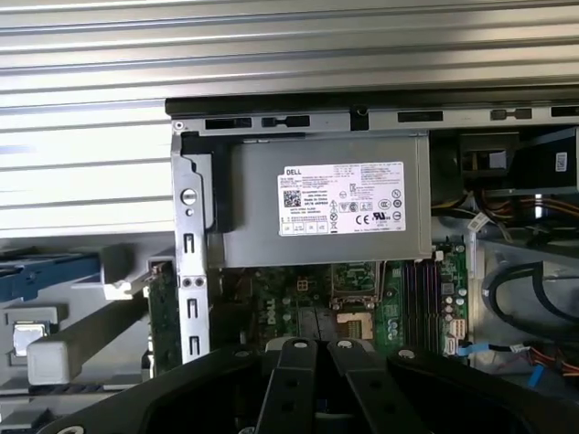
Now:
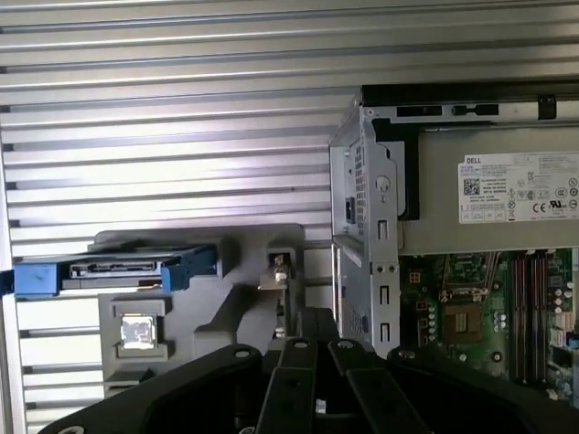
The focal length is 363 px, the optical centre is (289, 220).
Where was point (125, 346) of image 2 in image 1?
[18, 354]
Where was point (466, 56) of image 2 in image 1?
[358, 62]
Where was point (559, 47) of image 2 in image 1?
[451, 54]
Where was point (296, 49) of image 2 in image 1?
[188, 57]
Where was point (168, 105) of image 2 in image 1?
[62, 113]
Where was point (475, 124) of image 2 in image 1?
[288, 136]
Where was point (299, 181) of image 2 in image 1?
hidden
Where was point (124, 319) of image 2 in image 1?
[16, 326]
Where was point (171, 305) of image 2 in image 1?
[67, 312]
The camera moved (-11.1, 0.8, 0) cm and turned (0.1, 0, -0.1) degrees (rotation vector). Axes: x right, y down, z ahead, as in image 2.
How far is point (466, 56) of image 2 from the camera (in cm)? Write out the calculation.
In image 1: (358, 62)
Lens distortion: small
With the camera's turn undone = (358, 62) rotated by (-0.1, 0, 0.1) degrees = (358, 63)
Shift in x = 358 - 466 = -108 px
Pixels from centre = 358 - 289 = 69 px
Depth = (focal length * move right - pixels from centre * move ahead) / shift = (363 * (-11.1) - 69 * 0) / (-108) = (-4029.3 - 0) / (-108) = -4029.3 / (-108) = 37.3 cm
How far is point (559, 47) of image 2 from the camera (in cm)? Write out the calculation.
In image 1: (451, 54)
Lens distortion: small
With the camera's turn undone = (451, 54) rotated by (-0.1, 0, 0.1) degrees = (451, 55)
Shift in x = 451 - 559 = -108 px
Pixels from centre = 451 - 289 = 162 px
Depth = (focal length * move right - pixels from centre * move ahead) / shift = (363 * (-11.1) - 162 * 0) / (-108) = (-4029.3 - 0) / (-108) = -4029.3 / (-108) = 37.3 cm
